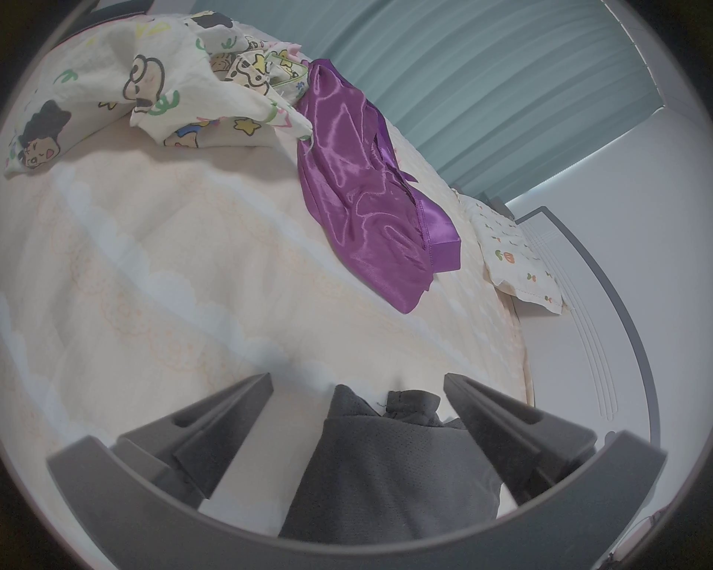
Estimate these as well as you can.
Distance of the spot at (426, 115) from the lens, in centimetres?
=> 92.8 centimetres
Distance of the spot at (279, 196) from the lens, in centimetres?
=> 12.7 centimetres
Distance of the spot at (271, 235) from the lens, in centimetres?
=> 11.1 centimetres
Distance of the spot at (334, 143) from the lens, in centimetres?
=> 14.8 centimetres
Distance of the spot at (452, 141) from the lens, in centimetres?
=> 100.6 centimetres
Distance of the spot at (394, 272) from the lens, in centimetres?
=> 15.4 centimetres
